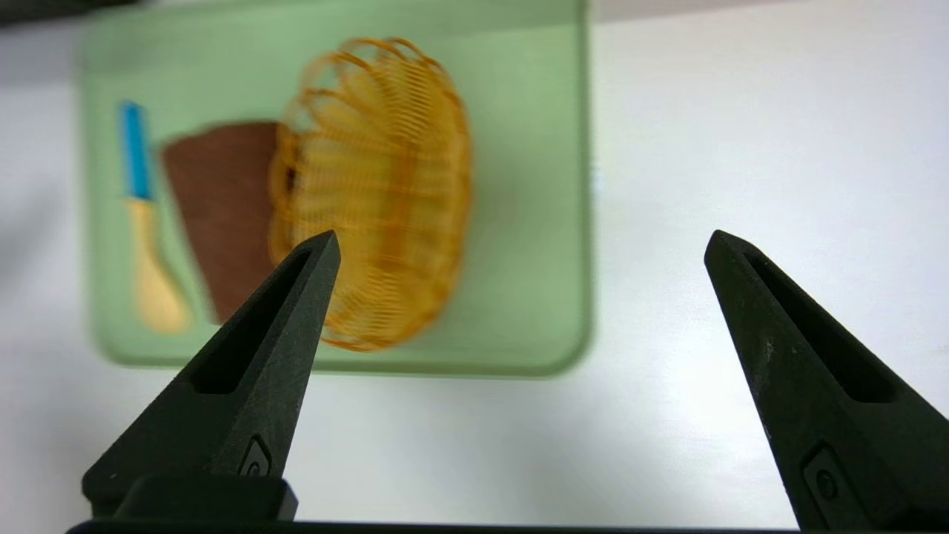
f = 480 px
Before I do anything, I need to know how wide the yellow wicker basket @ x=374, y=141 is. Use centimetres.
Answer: Around 12.2 centimeters.
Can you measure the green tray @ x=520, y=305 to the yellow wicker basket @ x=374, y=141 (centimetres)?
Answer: Around 14.2 centimeters.
